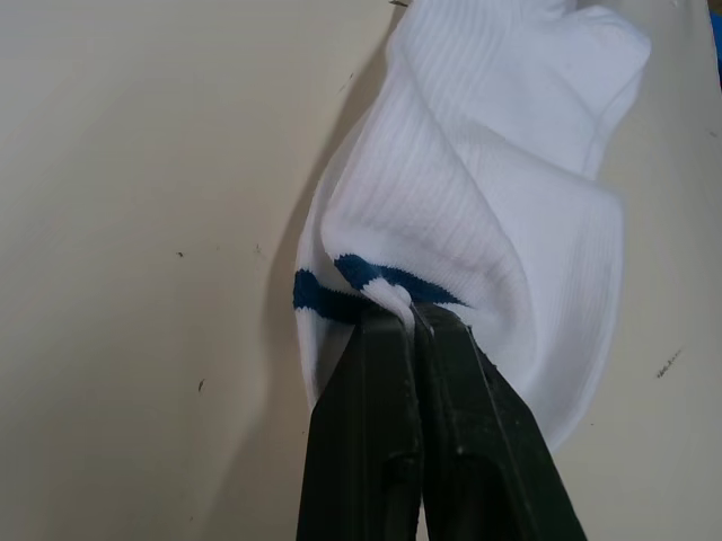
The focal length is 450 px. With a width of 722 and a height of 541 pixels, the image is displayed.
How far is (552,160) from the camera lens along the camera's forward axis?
0.453ft

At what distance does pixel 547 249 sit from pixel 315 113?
83 millimetres

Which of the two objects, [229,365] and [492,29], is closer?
[229,365]

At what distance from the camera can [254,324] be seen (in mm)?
107

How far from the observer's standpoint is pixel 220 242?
115 mm

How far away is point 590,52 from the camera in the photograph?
0.545 feet

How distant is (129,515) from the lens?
3.42 inches

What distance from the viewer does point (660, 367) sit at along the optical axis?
145 millimetres

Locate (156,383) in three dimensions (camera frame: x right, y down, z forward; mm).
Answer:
(-46, 25, 98)

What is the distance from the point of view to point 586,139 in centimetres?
15.2

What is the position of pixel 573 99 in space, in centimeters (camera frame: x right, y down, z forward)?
(7.4, -5.9, 15.5)

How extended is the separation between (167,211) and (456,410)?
3.64 inches

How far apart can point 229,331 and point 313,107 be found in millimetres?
80

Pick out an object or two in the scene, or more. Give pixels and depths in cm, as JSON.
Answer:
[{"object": "white socks", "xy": [508, 192], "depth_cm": 11.5}]

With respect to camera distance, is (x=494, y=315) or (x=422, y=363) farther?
(x=494, y=315)

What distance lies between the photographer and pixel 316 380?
0.098m

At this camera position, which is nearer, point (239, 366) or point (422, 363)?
point (422, 363)

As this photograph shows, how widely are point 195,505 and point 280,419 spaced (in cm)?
2.3
